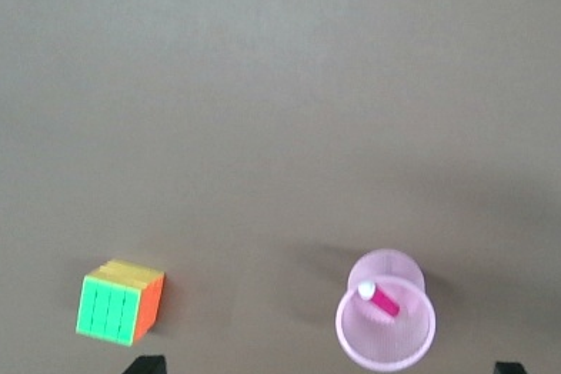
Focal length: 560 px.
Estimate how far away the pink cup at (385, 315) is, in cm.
55.5
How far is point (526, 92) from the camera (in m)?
0.555
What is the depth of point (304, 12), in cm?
55.4
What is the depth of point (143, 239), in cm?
59.9
